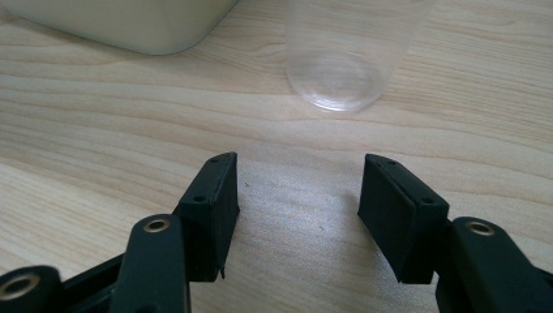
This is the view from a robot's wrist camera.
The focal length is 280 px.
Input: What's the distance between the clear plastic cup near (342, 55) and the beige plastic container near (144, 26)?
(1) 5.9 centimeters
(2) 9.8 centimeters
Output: (2)
